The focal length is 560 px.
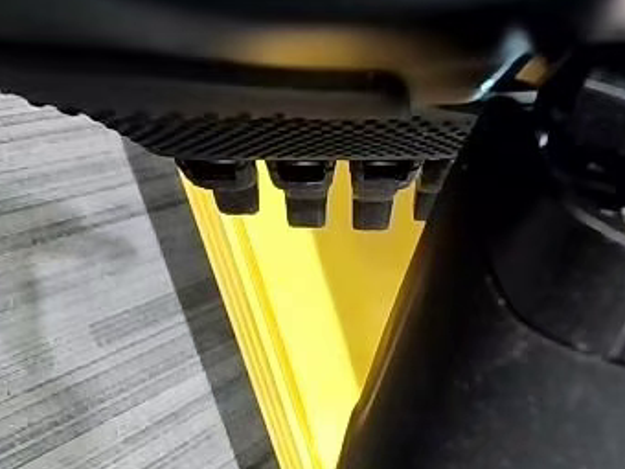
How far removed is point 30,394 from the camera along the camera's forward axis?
1.903ft

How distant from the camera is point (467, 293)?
6.9 centimetres

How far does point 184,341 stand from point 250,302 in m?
0.20

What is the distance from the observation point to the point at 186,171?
0.12 meters

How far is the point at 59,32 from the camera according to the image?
5.8cm

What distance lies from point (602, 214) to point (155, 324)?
2.132 feet

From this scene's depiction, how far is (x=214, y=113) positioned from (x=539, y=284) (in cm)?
4.6

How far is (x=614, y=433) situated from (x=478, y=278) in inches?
1.02

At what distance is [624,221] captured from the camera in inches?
2.39

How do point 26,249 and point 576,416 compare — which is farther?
point 26,249

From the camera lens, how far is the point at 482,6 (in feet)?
0.17

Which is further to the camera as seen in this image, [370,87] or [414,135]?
[414,135]

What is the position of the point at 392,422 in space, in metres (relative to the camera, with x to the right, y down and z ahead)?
(0.012, 0.027, 0.079)

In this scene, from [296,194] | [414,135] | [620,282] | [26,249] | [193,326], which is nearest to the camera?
[620,282]

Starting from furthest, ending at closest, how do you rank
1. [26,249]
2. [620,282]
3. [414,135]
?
1. [26,249]
2. [414,135]
3. [620,282]

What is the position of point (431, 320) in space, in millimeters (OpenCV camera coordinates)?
(16, 12, 74)

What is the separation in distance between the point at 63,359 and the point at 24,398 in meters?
0.05

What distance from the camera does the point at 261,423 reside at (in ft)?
2.46

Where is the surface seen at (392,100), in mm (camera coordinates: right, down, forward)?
(10, -16, 67)

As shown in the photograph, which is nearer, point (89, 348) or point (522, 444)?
point (522, 444)

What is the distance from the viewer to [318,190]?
151 mm

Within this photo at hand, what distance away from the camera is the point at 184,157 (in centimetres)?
10.5

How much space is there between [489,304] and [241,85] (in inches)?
1.55
